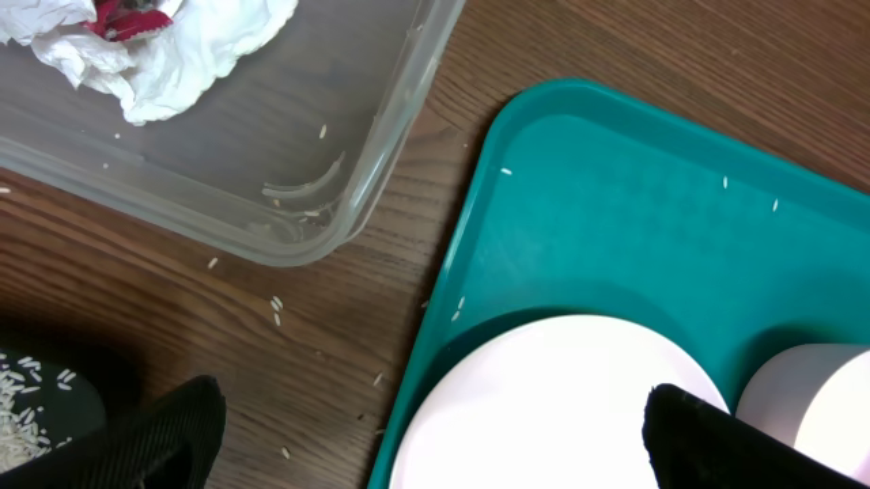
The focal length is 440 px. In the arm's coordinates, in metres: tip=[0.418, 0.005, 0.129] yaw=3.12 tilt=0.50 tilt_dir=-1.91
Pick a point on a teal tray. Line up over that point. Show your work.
Teal tray: pixel (630, 230)
Going straight down, the gripper lands at: (390, 314)
Gap right in the picture: about 0.132 m
Gap up in the picture: about 0.046 m
Picture right, in the arm's axes = (cos(yaw), sin(yaw)) = (cos(3.12), sin(3.12)) = (-1.000, 0.022)
Picture up, in the arm's axes = (-sin(yaw), cos(yaw)) = (-0.022, -1.000)
Move = gap right * picture right + gap up * picture up = 0.132 * (-1.000, 0.022) + 0.046 * (-0.022, -1.000) = (-0.133, -0.043) m
Target = tip + move = (0.418, 0.005) + (-0.133, -0.043) = (0.285, -0.038) m
Length of the move = sqrt((-0.133)^2 + (-0.043)^2) = 0.140 m
Lined up before the move (within 0.02 m)? 0.140 >= 0.02, so no
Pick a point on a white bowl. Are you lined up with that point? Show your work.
White bowl: pixel (526, 423)
Going straight down, the gripper lands at: (390, 314)
Gap right in the picture: about 0.072 m
Gap up in the picture: about -0.058 m
Picture right, in the arm's axes = (cos(yaw), sin(yaw)) = (cos(3.12), sin(3.12)) = (-1.000, 0.022)
Picture up, in the arm's axes = (-sin(yaw), cos(yaw)) = (-0.022, -1.000)
Move = gap right * picture right + gap up * picture up = 0.072 * (-1.000, 0.022) + (-0.058) * (-0.022, -1.000) = (-0.071, 0.060) m
Target = tip + move = (0.418, 0.005) + (-0.071, 0.060) = (0.347, 0.065) m
Length of the move = sqrt((-0.071)^2 + 0.060^2) = 0.093 m
Lined up (within 0.02 m)? 0.093 >= 0.02, so no
